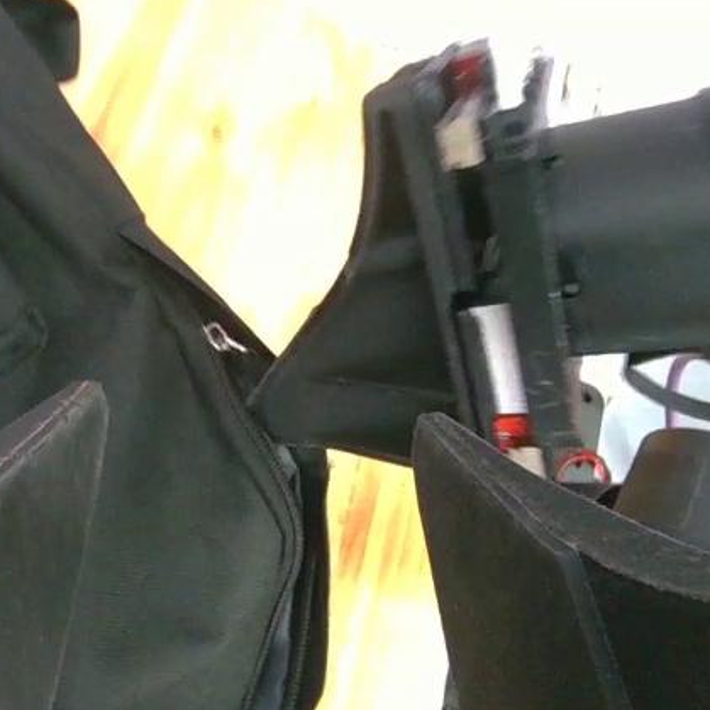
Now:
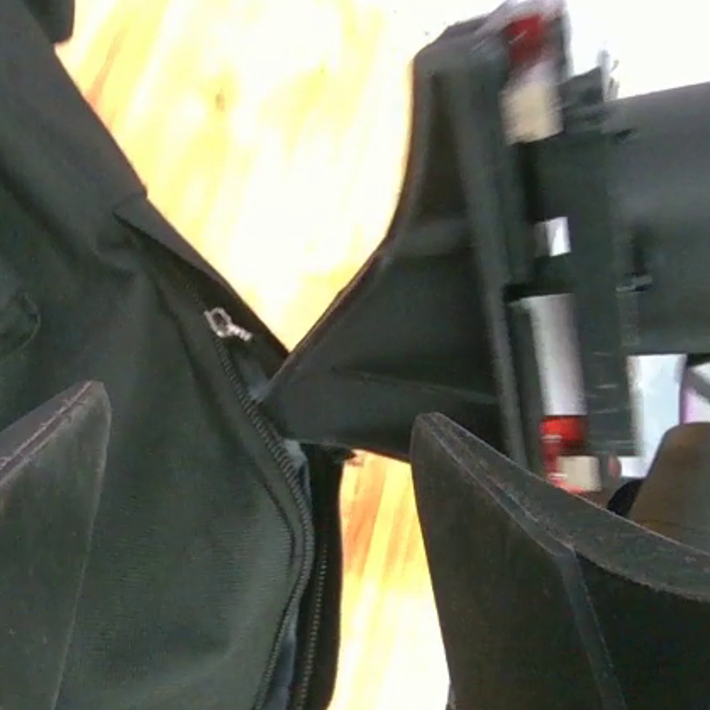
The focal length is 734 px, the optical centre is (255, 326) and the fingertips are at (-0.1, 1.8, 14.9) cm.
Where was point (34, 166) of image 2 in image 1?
[41, 199]
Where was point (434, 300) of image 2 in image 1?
[396, 310]
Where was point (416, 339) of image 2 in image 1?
[381, 346]
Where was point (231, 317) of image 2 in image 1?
[227, 332]
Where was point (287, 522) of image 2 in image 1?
[278, 523]
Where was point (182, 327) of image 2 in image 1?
[181, 340]
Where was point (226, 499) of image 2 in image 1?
[221, 501]
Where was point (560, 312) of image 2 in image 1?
[502, 319]
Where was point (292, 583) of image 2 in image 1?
[282, 580]
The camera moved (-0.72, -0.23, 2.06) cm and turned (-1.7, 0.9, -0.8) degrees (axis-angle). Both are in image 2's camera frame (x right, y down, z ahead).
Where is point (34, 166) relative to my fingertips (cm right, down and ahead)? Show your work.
Match in image 1: (41, 199)
Lens distortion: small
Without the rotation = (41, 199) rotated by (1.7, -0.9, 0.8) degrees = (29, 173)
Parallax in y = 173 - 166 = 7 px, too small to triangulate
Estimated depth: about 21.9 cm
Right of the camera = (x - centre x) * depth / focal length = (34 - 255) * 21.9 / 734 = -6.6 cm
Down from the camera = (y - centre y) * depth / focal length = (166 - 326) * 21.9 / 734 = -4.8 cm
Offset = (right, down, depth) - fingertips = (-6.6, -4.8, 21.9) - (-0.1, 1.8, 14.9) = (-6.5, -6.6, 7.0) cm
Between the fingers? no
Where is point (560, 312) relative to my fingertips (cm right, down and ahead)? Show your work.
Match in image 1: (502, 319)
Lens distortion: small
Without the rotation = (502, 319) rotated by (1.7, -0.9, 0.8) degrees = (490, 301)
Parallax in x = 490 - 560 = -70 px
Pixels from centre = 490 - 255 = 235 px
Depth = (focal length * move right - pixels from centre * move ahead) / parallax = (734 * (-0.72) - 235 * 2.06) / (-70) = (-528.48 - 484.1) / (-70) = -1012.58 / (-70) = 14.5 cm
Right of the camera = (x - centre x) * depth / focal length = (560 - 255) * 14.5 / 734 = 6.0 cm
Down from the camera = (y - centre y) * depth / focal length = (312 - 326) * 14.5 / 734 = -0.3 cm
Offset = (right, down, depth) - fingertips = (6.0, -0.3, 14.5) - (-0.1, 1.8, 14.9) = (6.1, -2.1, -0.4) cm
Between the fingers? no
